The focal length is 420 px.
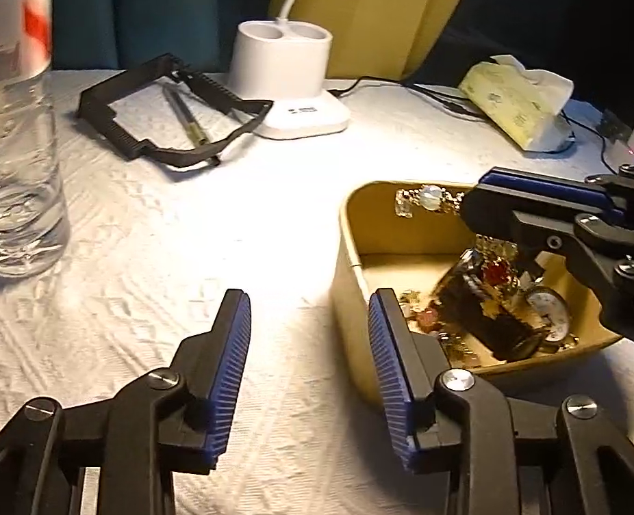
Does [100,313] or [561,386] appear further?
[561,386]

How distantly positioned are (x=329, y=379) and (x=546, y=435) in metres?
0.130

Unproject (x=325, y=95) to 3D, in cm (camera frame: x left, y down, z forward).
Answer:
(-0.9, -15.5, 38.4)

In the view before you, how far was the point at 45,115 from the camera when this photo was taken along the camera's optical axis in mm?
145

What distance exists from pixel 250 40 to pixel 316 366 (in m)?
0.260

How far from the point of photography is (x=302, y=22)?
1.157 feet

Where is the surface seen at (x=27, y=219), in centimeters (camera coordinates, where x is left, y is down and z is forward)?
(13.5, -1.2, 16.4)

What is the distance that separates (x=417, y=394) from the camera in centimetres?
8.0

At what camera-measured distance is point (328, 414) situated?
0.585 ft

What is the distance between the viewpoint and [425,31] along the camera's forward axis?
0.435 meters

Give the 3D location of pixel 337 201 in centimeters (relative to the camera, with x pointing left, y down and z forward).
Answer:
(-1.4, -3.9, 28.9)

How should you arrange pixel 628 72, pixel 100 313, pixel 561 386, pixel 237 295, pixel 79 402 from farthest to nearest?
pixel 628 72, pixel 561 386, pixel 100 313, pixel 79 402, pixel 237 295

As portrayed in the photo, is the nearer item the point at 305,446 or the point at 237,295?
the point at 237,295

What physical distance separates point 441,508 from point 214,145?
9.64 inches

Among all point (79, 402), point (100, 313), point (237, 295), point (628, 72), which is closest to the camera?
point (237, 295)

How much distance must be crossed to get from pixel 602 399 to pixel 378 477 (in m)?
0.151

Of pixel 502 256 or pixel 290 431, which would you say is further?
pixel 502 256

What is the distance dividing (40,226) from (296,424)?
0.150m

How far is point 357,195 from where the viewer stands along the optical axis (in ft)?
0.681

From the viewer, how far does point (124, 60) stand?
0.360 m

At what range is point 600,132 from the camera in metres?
0.521

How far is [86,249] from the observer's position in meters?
0.205

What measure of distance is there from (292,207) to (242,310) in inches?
6.44
